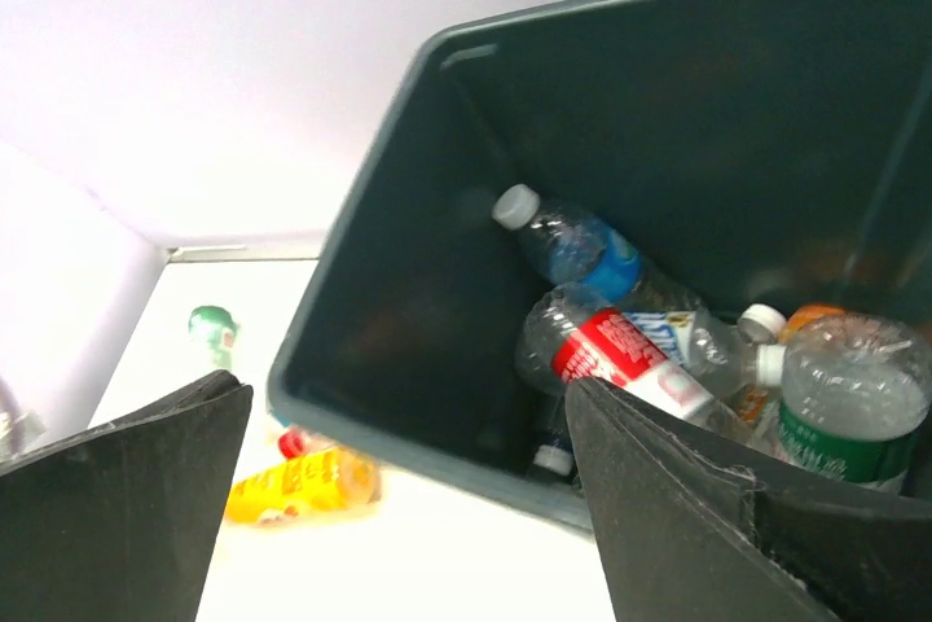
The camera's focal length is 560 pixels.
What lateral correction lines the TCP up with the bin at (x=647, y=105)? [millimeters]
Right: 147 mm.
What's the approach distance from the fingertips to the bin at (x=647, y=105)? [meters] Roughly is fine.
0.24 m.
